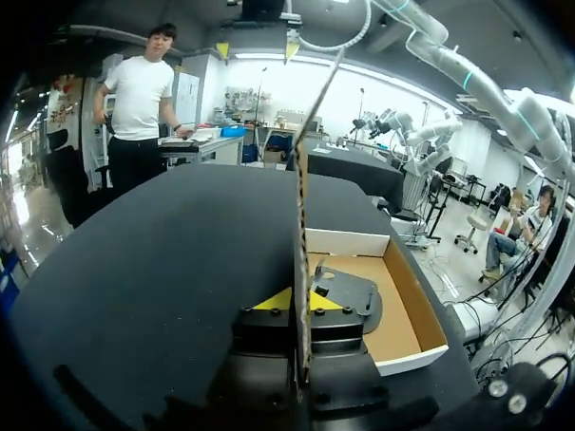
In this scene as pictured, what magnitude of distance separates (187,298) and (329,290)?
0.531 ft

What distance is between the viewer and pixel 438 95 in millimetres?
3052

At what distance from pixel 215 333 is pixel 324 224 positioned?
28.9cm

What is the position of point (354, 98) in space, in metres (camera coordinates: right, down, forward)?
(1.487, -2.664, 3.776)

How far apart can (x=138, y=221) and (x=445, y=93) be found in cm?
564.0

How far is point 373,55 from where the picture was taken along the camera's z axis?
2956 millimetres

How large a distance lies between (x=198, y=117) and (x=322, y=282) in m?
4.468

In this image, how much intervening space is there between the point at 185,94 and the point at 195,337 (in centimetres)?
413.6

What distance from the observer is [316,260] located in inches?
11.30

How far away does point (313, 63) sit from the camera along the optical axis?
11.535ft

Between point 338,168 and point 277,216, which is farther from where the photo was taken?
point 338,168

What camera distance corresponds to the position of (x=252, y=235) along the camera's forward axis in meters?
0.331

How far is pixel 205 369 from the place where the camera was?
128 mm

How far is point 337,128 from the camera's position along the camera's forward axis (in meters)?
4.136

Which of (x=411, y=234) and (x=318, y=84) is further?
(x=318, y=84)

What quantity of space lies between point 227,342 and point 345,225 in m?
0.314

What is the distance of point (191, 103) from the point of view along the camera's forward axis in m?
3.249

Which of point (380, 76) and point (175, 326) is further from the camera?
point (380, 76)

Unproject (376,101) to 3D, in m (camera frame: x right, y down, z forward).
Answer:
(2.014, -2.654, 3.724)

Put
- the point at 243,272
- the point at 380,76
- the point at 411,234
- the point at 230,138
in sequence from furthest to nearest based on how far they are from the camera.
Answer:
the point at 380,76 → the point at 230,138 → the point at 411,234 → the point at 243,272

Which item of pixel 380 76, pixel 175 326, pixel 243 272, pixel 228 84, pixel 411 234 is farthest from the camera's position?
pixel 228 84

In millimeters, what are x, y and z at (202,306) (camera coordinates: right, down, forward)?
(-95, 100, 193)

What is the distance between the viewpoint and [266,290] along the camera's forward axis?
0.748 ft
